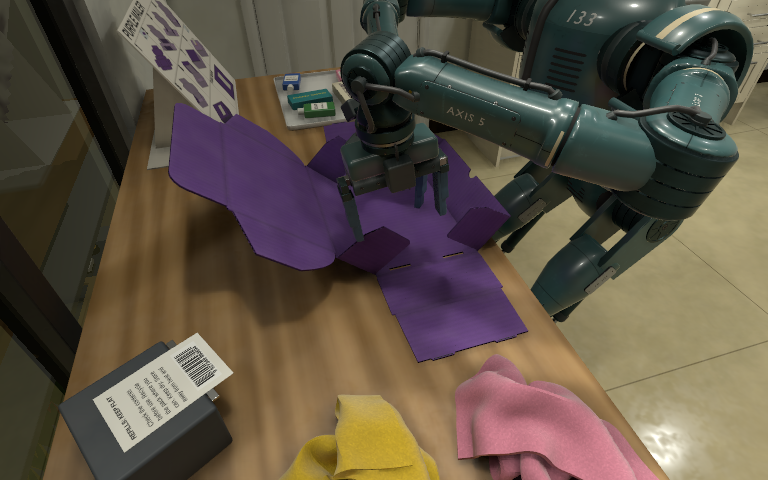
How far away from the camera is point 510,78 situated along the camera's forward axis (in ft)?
1.390

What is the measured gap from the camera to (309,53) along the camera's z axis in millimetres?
2207

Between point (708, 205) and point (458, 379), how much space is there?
2.165 meters

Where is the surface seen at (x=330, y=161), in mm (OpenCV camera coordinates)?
(-99, -145, 826)

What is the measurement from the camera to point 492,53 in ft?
7.202

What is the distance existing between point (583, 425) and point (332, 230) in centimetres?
41.6

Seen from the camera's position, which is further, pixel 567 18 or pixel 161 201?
pixel 161 201

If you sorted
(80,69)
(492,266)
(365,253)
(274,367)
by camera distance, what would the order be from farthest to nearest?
(80,69)
(492,266)
(365,253)
(274,367)

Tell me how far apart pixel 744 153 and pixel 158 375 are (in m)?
3.063

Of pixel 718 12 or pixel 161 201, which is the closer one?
pixel 718 12

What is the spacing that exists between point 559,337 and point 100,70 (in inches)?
41.37

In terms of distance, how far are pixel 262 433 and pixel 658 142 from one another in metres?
0.489

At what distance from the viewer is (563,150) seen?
15.75 inches

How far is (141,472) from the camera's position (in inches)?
15.91

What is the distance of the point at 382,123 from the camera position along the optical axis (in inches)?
18.97

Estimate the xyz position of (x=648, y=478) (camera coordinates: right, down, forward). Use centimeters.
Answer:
(26.7, 24.1, 45.1)

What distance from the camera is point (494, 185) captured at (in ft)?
7.432

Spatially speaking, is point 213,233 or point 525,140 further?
point 213,233

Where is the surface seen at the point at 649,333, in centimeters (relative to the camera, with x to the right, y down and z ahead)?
(93.1, 32.8, 156.7)

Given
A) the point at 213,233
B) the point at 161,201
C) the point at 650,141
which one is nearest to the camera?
the point at 650,141

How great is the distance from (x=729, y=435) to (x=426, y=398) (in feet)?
4.193

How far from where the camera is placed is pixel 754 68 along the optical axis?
2.476 metres

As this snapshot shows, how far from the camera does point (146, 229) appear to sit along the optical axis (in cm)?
76.9
